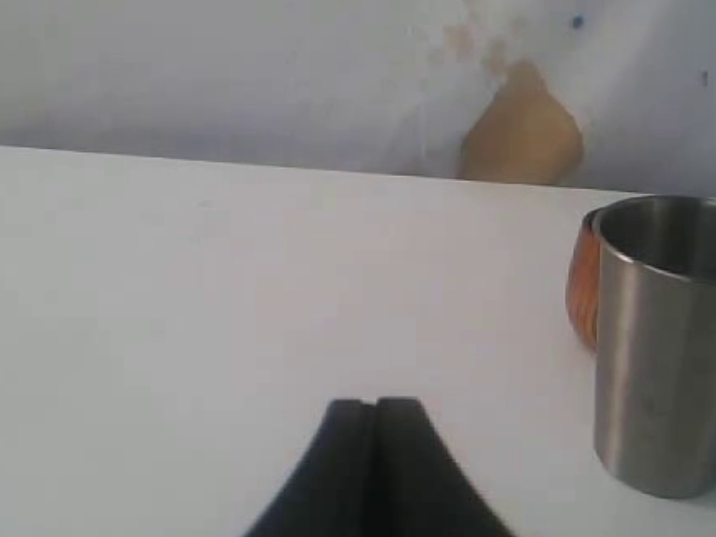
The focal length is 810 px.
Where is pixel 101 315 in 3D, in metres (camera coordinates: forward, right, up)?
(0.499, -0.155, -0.028)

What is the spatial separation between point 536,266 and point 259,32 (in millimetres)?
318

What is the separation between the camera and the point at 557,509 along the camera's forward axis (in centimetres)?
36.9

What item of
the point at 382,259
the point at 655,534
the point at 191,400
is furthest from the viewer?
the point at 382,259

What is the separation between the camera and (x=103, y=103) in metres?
0.754

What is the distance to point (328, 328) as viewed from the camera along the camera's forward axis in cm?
49.2

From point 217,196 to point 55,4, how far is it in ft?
0.775

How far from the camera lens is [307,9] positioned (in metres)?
0.682

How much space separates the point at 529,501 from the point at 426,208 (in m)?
0.323

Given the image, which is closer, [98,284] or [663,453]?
[663,453]

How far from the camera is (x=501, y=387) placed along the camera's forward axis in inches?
17.64

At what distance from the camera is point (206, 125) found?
74.9 centimetres

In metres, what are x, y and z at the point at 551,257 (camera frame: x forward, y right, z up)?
(0.584, 0.138, 0.008)

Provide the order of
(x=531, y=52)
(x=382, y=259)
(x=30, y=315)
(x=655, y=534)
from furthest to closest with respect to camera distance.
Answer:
1. (x=531, y=52)
2. (x=382, y=259)
3. (x=30, y=315)
4. (x=655, y=534)

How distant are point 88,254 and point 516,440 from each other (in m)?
0.322

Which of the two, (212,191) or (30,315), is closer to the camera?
(30,315)

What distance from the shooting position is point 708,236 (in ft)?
1.241

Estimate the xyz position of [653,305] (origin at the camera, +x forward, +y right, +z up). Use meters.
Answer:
(0.324, 0.117, -0.015)

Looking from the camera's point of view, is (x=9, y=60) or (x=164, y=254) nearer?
(x=164, y=254)

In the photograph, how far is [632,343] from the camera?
1.125 ft

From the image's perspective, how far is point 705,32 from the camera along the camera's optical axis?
0.645 m

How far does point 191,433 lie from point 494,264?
25.9 centimetres

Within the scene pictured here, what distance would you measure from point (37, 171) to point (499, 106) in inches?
15.77
